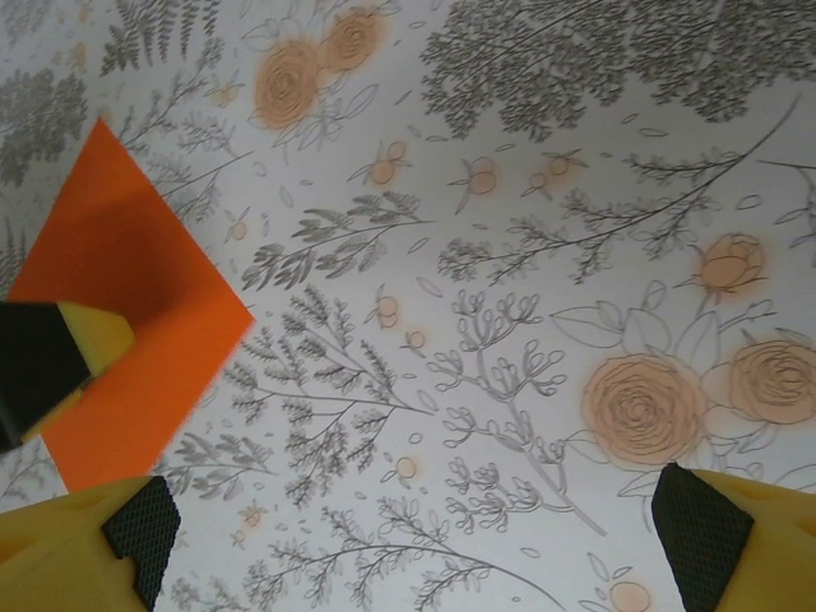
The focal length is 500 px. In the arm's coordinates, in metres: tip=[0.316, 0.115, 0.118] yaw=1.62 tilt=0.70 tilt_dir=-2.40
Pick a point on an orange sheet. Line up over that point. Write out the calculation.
Orange sheet: at (111, 249)
Spot straight below the gripper: (550, 417)
Offset right in the picture ≈ -0.268 m
Offset up in the picture ≈ 0.092 m
Picture right, in the arm's axes = (cos(yaw), sin(yaw)) = (cos(1.62), sin(1.62)) = (-0.049, 0.999)
Picture up, in the arm's axes = (-sin(yaw), cos(yaw)) = (-0.999, -0.049)
Move = offset right × picture right + offset up × picture up = -0.268 × (-0.049, 0.999) + 0.092 × (-0.999, -0.049) = (-0.079, -0.272) m
New position = tip + move = (0.316, 0.115) + (-0.079, -0.272) = (0.237, -0.157) m
Length of the move = √((-0.079)² + (-0.272)²) = 0.283 m
Lined up to begin with (within 0.02 m)? 0.283 ≥ 0.02, so no
